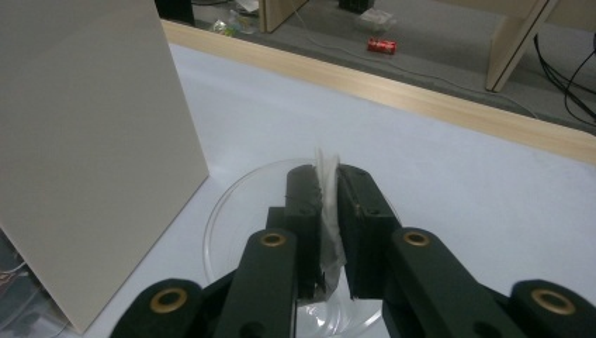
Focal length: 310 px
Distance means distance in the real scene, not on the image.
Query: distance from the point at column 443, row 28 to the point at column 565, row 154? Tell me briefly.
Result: Close to 1748 millimeters.
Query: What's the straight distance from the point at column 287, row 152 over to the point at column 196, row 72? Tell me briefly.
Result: Approximately 153 millimeters.
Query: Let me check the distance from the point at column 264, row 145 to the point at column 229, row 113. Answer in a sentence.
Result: That's roughly 54 millimeters.
